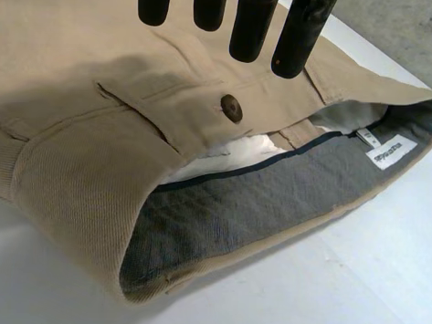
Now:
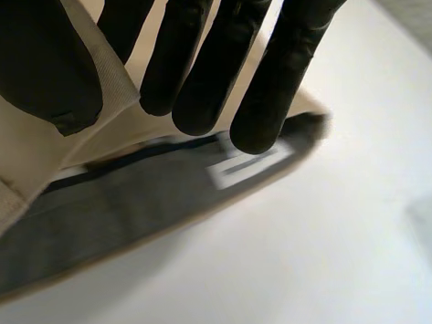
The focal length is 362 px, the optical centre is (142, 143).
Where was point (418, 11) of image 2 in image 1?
[428, 58]
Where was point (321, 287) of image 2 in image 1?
out of view
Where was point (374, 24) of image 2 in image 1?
[390, 71]
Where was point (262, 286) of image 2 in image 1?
out of view
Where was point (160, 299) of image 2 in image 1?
out of view
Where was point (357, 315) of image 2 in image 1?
out of view
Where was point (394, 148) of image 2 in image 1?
out of view
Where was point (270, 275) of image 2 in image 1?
out of view
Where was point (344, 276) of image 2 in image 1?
out of view
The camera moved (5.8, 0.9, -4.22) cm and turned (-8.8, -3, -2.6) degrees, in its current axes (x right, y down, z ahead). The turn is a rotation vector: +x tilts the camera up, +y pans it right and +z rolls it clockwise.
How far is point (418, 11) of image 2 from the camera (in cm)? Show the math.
Match in image 1: (428, 58)
Lens distortion: small
With the camera's turn undone = (428, 58) rotated by (8.8, 3, 2.6) degrees = (481, 6)
Parallax in x = 481 − 418 = 63 px
Pixels from centre = 481 − 142 = 339 px
Depth = (focal length × move right − pixels from centre × move ahead) / parallax = (362 × 5.8 − 339 × (-4.22)) / 63 = (2099.6 − (-1430.58)) / 63 = 3530.18 / 63 = 56.0 cm
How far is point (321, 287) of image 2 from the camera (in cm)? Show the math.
Match in image 1: out of view, so can't triangulate
Estimated depth ≈ 22.3 cm
